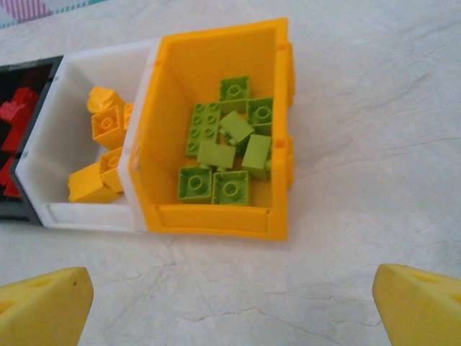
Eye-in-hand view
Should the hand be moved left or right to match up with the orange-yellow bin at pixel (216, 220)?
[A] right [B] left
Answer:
[B]
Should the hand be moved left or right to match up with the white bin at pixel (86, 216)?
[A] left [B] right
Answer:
[A]
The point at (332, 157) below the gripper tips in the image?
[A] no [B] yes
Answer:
[A]
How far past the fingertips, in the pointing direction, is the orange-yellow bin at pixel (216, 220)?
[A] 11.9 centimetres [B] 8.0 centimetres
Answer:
[A]
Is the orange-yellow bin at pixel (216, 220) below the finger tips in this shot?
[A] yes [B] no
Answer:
[B]
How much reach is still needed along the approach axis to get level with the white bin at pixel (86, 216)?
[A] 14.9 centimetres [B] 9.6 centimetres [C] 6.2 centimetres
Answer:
[A]
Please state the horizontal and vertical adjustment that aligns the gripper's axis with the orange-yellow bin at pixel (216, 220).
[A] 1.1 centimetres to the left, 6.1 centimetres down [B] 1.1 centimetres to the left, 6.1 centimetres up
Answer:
[A]
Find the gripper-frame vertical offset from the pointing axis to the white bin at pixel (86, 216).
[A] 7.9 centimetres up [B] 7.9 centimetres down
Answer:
[B]
